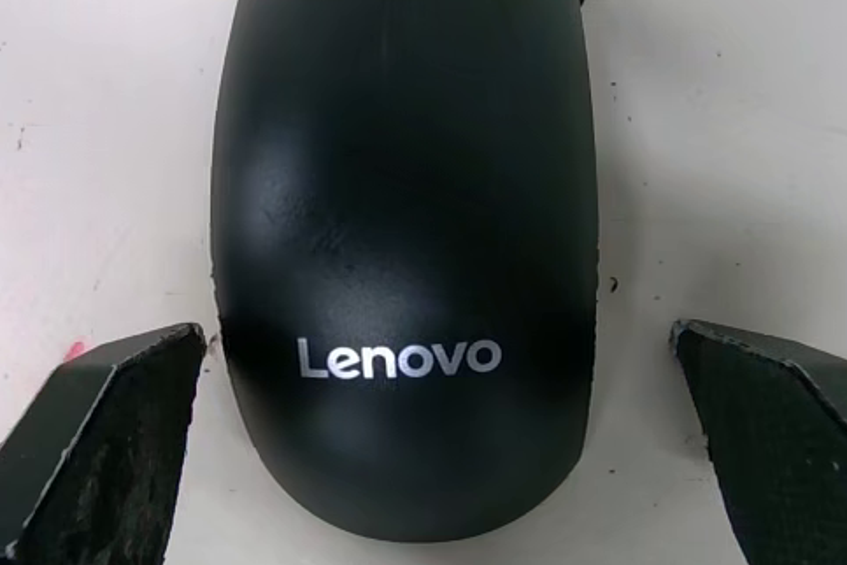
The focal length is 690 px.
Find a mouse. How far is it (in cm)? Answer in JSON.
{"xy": [404, 174], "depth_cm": 9.3}
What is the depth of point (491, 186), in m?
0.092
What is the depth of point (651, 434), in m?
0.103
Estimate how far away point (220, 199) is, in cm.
10.4
